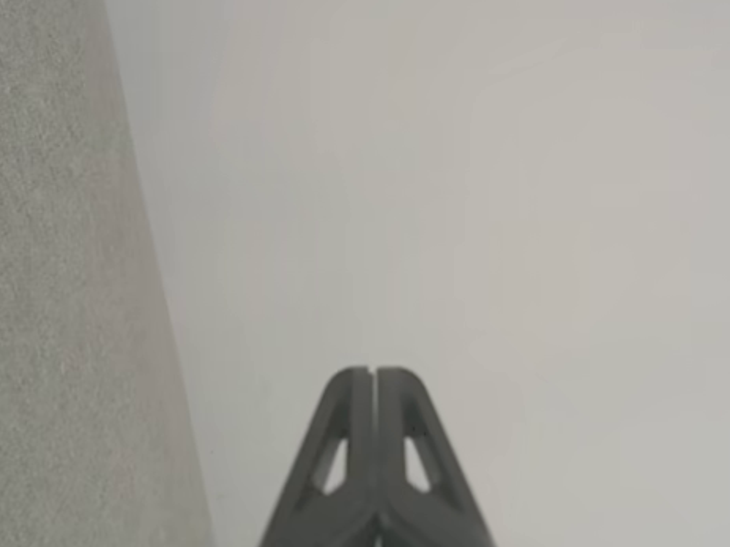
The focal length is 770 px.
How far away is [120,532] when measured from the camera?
0.353 metres

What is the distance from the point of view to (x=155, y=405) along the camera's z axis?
0.430 m

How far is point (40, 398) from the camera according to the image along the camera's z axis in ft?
0.916

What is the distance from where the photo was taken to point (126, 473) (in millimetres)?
366

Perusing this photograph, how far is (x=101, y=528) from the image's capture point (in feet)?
1.093
